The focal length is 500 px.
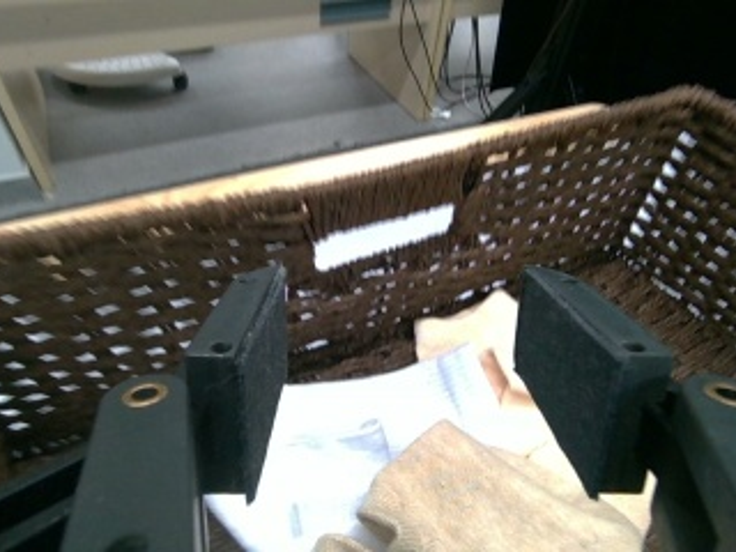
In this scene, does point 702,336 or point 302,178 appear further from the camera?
point 302,178

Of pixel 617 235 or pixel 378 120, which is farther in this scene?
pixel 378 120

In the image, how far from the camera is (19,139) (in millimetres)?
1197

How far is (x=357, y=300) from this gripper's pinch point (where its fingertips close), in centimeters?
13.8

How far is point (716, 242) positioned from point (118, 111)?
1.77m

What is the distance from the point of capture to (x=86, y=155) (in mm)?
1450

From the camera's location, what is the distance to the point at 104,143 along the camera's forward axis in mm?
1500

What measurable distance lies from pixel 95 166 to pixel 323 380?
56.47 inches

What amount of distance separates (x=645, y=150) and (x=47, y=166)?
150.2cm

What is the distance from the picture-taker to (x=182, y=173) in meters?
1.42

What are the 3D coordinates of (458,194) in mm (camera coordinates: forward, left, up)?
(241, -43, 39)

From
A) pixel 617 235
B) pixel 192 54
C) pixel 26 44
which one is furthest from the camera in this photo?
pixel 192 54

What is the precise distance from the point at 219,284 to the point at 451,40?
5.776ft

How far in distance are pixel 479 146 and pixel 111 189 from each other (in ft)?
4.47

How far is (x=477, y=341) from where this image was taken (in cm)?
27.0

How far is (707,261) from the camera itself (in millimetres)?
292

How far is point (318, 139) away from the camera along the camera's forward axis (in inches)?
62.91

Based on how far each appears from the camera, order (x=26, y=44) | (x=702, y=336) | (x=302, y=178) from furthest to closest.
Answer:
(x=26, y=44) > (x=302, y=178) > (x=702, y=336)

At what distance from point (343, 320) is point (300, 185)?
8.4cm

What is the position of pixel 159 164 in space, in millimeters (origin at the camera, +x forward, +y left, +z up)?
(1446, 614, 329)

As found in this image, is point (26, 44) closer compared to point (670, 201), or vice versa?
point (670, 201)

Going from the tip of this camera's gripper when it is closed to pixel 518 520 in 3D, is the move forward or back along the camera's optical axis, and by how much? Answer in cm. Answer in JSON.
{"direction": "forward", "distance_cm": 6.1}

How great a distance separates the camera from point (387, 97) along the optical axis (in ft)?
5.98

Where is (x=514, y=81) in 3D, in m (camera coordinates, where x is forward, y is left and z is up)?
(1.540, -0.446, 0.596)

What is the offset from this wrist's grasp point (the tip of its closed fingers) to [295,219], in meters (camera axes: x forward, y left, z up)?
(0.089, 0.035, 0.030)

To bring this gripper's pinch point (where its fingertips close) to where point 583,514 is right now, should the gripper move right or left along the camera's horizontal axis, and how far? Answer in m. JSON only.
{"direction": "right", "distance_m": 0.070}

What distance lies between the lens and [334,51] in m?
2.07
